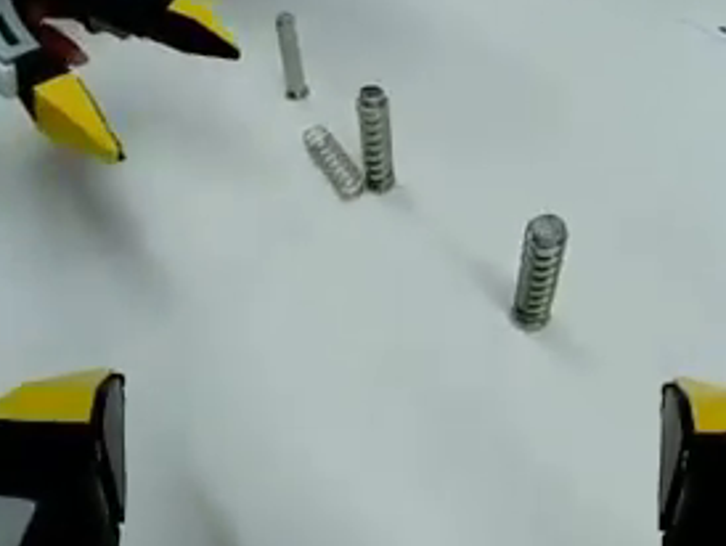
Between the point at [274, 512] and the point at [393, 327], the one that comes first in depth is the point at [274, 512].
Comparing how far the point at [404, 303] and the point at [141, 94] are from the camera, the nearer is the point at [404, 303].
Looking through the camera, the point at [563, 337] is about 9 in away.
